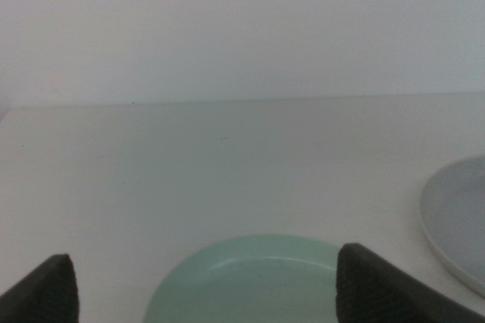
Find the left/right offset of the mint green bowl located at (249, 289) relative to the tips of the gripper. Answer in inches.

1.4 inches right

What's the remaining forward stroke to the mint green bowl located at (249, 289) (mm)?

160 millimetres

